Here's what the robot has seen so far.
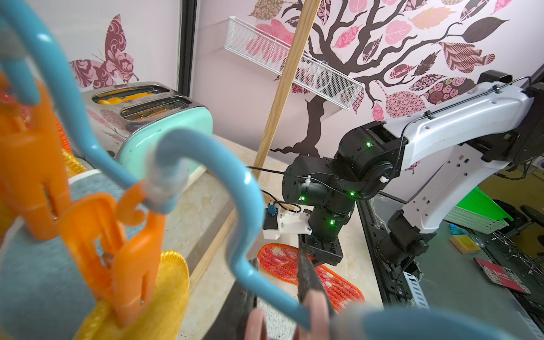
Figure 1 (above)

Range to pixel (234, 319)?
2.4 in
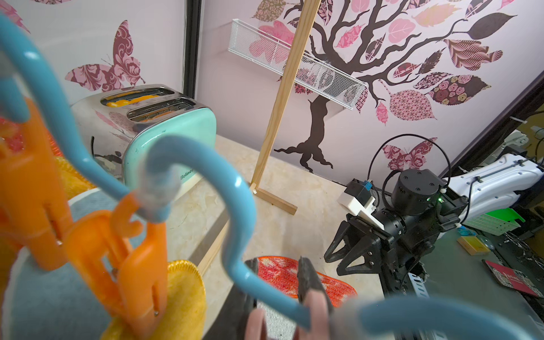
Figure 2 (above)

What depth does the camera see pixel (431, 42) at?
21.4 in
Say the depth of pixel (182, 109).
16.5 in
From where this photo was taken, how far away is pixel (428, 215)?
14.7 in
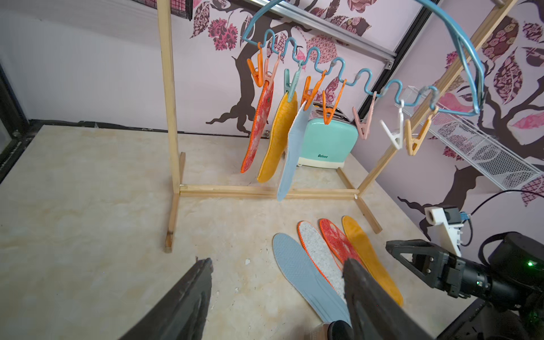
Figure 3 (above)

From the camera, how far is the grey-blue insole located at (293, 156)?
17.0 in
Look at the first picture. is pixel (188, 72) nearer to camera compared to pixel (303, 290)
no
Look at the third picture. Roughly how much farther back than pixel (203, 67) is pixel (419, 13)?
5.6 in
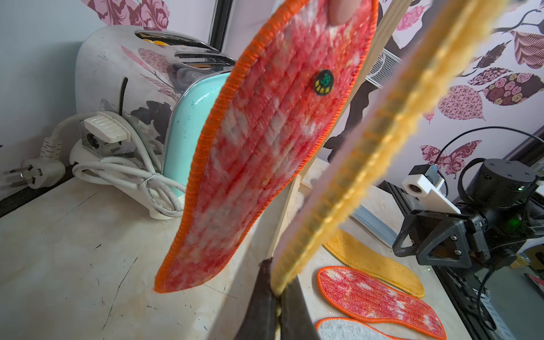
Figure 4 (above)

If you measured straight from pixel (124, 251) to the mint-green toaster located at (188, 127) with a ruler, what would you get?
6.3 in
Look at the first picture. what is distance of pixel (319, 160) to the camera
12.2 in
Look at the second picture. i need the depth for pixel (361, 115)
26.8 in
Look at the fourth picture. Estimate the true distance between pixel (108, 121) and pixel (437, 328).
22.4 in
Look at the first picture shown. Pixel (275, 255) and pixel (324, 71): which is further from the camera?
pixel (324, 71)
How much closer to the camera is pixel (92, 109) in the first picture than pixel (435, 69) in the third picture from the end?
10.1 in
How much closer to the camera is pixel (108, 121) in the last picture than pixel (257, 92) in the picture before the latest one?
19.3 in
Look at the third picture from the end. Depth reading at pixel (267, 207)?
21.4 in
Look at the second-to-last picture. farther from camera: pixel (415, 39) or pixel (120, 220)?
pixel (415, 39)
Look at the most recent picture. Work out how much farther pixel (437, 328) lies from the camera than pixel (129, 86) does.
3.8 in
